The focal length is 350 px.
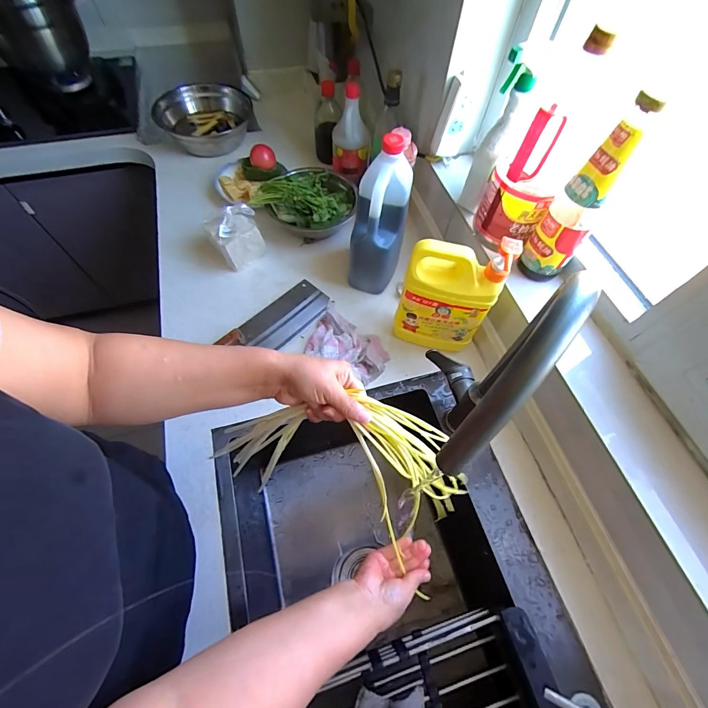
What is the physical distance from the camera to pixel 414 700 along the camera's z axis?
1.614 ft

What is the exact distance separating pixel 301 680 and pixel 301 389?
0.265m

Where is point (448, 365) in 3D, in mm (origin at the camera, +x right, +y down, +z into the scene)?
(152, 19, 567)

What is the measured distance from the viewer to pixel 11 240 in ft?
3.918

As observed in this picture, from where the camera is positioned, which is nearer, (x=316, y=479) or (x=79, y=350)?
(x=79, y=350)

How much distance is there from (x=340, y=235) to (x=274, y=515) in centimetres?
62.5

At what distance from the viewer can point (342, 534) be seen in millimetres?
716

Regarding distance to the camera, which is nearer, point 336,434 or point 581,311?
point 581,311

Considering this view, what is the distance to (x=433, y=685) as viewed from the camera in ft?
1.677

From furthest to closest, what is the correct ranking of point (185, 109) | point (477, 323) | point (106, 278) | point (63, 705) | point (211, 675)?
point (106, 278) → point (185, 109) → point (477, 323) → point (211, 675) → point (63, 705)

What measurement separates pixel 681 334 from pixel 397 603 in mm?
484

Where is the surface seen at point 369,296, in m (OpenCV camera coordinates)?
(0.033, -0.122, 0.739)

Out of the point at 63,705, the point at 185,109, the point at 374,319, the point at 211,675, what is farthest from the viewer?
the point at 185,109

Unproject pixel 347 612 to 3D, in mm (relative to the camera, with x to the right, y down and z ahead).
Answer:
(-7, 279, 378)

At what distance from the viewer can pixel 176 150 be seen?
3.330 ft

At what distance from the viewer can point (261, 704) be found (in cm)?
29.4

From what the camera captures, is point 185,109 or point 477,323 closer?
point 477,323

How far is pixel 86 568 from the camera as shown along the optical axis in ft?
0.739

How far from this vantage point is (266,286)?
2.415 feet

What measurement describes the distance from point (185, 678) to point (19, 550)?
0.196 m

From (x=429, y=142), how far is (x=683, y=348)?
23.03 inches

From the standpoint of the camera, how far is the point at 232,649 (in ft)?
1.056

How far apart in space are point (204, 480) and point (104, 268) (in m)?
1.220
